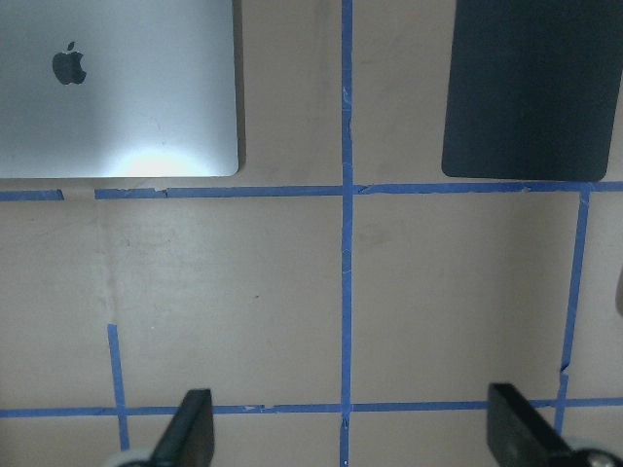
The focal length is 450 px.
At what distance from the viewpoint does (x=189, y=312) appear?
1.556 ft

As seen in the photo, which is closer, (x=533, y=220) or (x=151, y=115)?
(x=151, y=115)

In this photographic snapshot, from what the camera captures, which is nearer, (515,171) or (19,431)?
(515,171)

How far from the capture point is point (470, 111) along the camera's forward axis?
0.433 m

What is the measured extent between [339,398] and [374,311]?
107mm

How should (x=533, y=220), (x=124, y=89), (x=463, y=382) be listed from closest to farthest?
(x=124, y=89), (x=533, y=220), (x=463, y=382)

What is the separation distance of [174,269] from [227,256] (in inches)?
2.21

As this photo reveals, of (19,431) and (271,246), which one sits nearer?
(271,246)

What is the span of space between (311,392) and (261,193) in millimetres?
224

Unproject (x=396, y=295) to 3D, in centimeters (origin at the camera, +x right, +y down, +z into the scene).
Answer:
(8.7, 6.4, 47.2)

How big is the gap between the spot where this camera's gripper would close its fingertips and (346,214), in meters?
0.305

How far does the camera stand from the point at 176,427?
12.0cm

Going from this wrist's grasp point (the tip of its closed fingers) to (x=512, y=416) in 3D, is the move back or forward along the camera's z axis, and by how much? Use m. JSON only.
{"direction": "back", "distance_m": 0.034}

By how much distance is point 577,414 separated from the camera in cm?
50.3

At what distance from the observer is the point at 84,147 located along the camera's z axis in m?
0.429

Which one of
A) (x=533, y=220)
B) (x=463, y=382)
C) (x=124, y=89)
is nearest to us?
(x=124, y=89)

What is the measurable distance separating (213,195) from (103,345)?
0.667 ft

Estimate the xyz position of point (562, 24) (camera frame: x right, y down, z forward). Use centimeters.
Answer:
(23.0, -19.3, 41.6)

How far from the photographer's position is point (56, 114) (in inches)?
16.64

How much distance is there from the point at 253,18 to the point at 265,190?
0.158 meters

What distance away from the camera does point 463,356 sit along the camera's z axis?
48.7 centimetres

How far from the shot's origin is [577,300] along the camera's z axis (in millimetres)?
475

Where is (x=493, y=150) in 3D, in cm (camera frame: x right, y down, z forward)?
(17.5, -8.1, 44.1)

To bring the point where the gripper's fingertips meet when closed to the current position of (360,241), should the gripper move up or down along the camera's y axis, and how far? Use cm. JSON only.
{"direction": "up", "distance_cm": 4.9}

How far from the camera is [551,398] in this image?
0.498 metres

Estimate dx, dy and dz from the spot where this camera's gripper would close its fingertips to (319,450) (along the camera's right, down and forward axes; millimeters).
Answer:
(-5, 187, 349)

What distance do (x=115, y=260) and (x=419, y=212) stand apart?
0.312 meters
